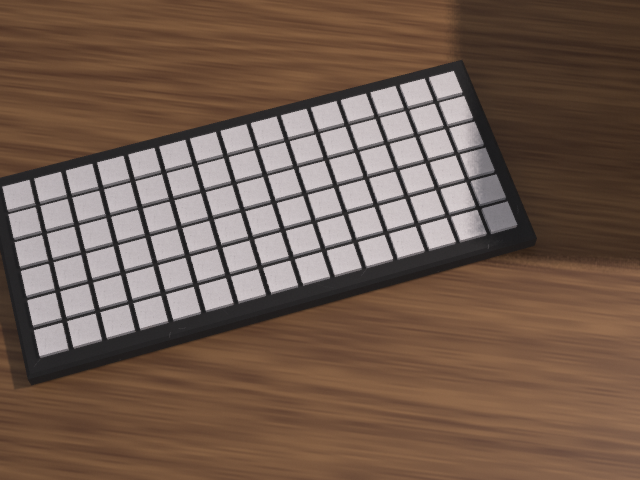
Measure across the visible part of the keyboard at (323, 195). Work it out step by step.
Real span ≈ 29.9 cm
Edges: (7, 283), (498, 147)
Apparent span = √((498 − 7)² + (283 − 147)²) = 509 px
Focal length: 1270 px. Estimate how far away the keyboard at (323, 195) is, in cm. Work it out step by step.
Depth = focal length × real span / apparent span = 1270 × 29.9 / 509 = 74.6 cm
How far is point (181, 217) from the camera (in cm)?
74.2
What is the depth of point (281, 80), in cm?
80.4
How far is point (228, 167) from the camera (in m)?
0.76
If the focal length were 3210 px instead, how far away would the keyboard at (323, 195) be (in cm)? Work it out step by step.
Depth = focal length × real span / apparent span = 3210 × 29.9 / 509 = 188.6 cm
